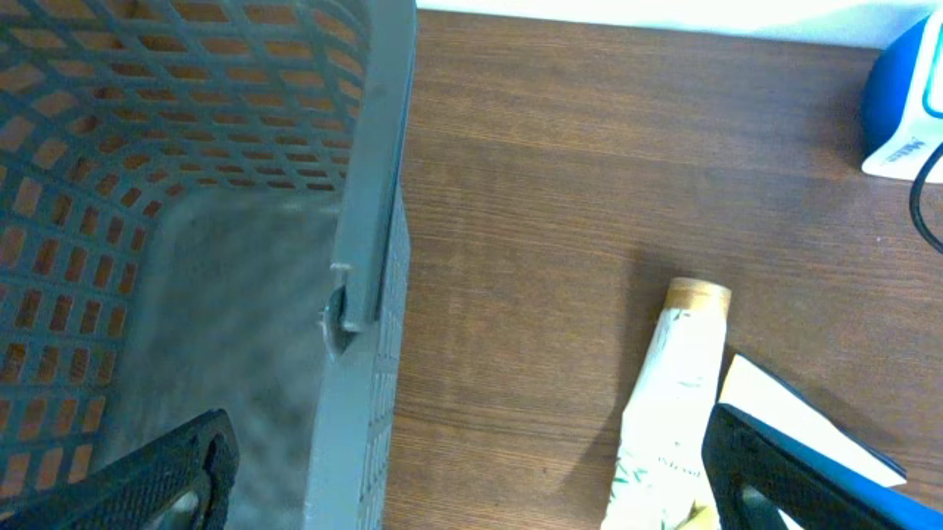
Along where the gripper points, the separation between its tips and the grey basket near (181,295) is 28.2 centimeters.
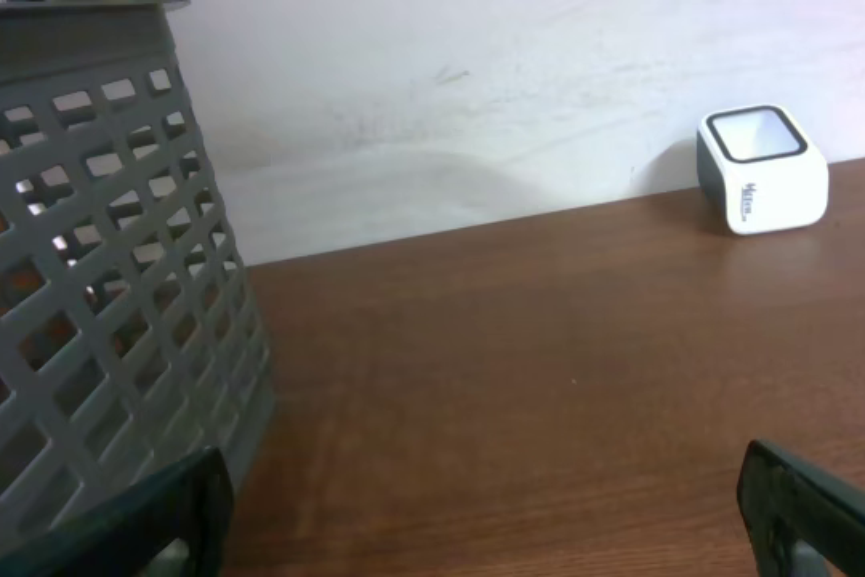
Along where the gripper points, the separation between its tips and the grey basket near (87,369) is 10.9 centimeters.
